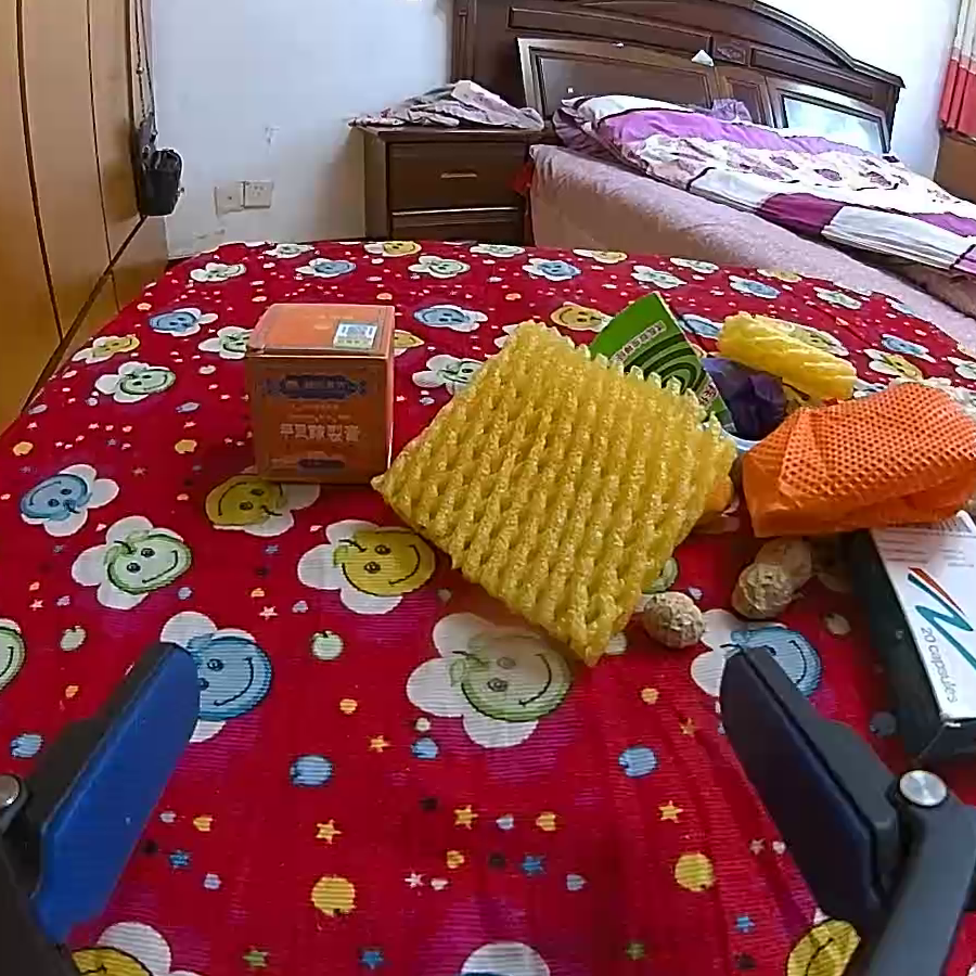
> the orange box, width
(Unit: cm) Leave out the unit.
4.5
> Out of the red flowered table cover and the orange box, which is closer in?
red flowered table cover
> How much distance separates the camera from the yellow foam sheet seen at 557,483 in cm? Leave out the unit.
17.8
